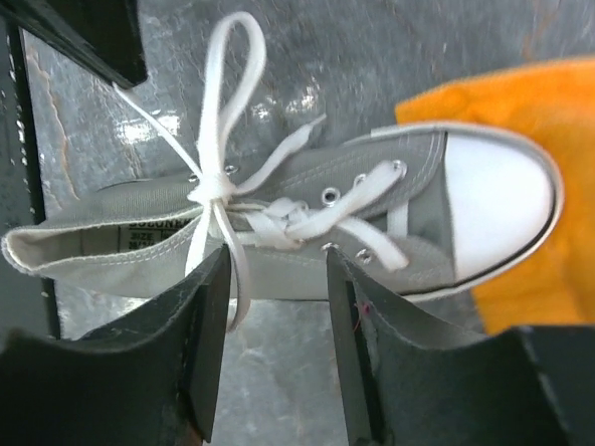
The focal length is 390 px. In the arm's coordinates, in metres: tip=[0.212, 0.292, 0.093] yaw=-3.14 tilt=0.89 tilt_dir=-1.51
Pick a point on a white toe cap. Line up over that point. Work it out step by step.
White toe cap: at (501, 194)
Going straight down, the gripper lands at: (284, 252)
Error right in the image ≈ 0.099 m
Error up in the image ≈ 0.027 m
Image right, in the arm's axes = (cos(yaw), sin(yaw)) = (cos(-3.14), sin(-3.14)) = (-1.000, -0.002)
Image up, in the arm's axes = (-sin(yaw), cos(yaw)) = (0.002, -1.000)
Move = error right × image right + error up × image up = 0.099 × (-1.000, -0.002) + 0.027 × (0.002, -1.000) = (-0.099, -0.027) m
Goal = tip + move = (0.212, 0.292) + (-0.099, -0.027) = (0.113, 0.265) m
Length of the move = √((-0.099)² + (-0.027)²) = 0.103 m
Lined up before moving (within 0.02 m)? 0.103 ≥ 0.02, so no
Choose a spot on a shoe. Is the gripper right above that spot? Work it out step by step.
Shoe: at (436, 205)
Going straight down, the gripper lands at: (284, 252)
Error right in the image ≈ 0.070 m
Error up in the image ≈ 0.022 m
Image right, in the arm's axes = (cos(yaw), sin(yaw)) = (cos(-3.14), sin(-3.14)) = (-1.000, -0.002)
Image up, in the arm's axes = (-sin(yaw), cos(yaw)) = (0.002, -1.000)
Move = error right × image right + error up × image up = 0.070 × (-1.000, -0.002) + 0.022 × (0.002, -1.000) = (-0.070, -0.022) m
Goal = tip + move = (0.212, 0.292) + (-0.070, -0.022) = (0.142, 0.270) m
Length of the move = √((-0.070)² + (-0.022)²) = 0.073 m
Lined up (within 0.02 m)? 0.073 ≥ 0.02, so no
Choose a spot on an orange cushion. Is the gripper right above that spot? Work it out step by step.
Orange cushion: at (552, 101)
Going straight down, the gripper lands at: (284, 252)
Error right in the image ≈ 0.134 m
Error up in the image ≈ 0.074 m
Image right, in the arm's axes = (cos(yaw), sin(yaw)) = (cos(-3.14), sin(-3.14)) = (-1.000, -0.002)
Image up, in the arm's axes = (-sin(yaw), cos(yaw)) = (0.002, -1.000)
Move = error right × image right + error up × image up = 0.134 × (-1.000, -0.002) + 0.074 × (0.002, -1.000) = (-0.134, -0.074) m
Goal = tip + move = (0.212, 0.292) + (-0.134, -0.074) = (0.078, 0.218) m
Length of the move = √((-0.134)² + (-0.074)²) = 0.153 m
Lined up (within 0.02 m)? 0.153 ≥ 0.02, so no
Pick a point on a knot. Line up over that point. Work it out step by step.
Knot: at (215, 187)
Going straight down, the gripper lands at: (284, 252)
Error right in the image ≈ -0.023 m
Error up in the image ≈ 0.028 m
Image right, in the arm's axes = (cos(yaw), sin(yaw)) = (cos(-3.14), sin(-3.14)) = (-1.000, -0.002)
Image up, in the arm's axes = (-sin(yaw), cos(yaw)) = (0.002, -1.000)
Move = error right × image right + error up × image up = -0.023 × (-1.000, -0.002) + 0.028 × (0.002, -1.000) = (0.023, -0.028) m
Goal = tip + move = (0.212, 0.292) + (0.023, -0.028) = (0.235, 0.264) m
Length of the move = √(0.023² + (-0.028)²) = 0.036 m
Lined up before moving (within 0.02 m)? 0.036 ≥ 0.02, so no
